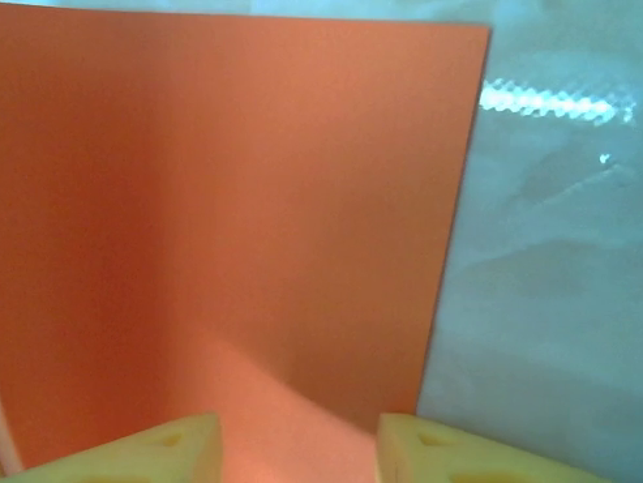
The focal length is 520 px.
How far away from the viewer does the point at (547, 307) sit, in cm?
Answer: 7.2cm
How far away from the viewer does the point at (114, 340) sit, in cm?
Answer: 11.6cm
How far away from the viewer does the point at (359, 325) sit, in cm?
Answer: 8.9cm
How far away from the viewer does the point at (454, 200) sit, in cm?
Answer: 7.5cm
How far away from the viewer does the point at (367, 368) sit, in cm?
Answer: 9.1cm
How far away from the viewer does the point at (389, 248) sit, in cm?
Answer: 8.3cm
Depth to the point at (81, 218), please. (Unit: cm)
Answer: 10.2cm
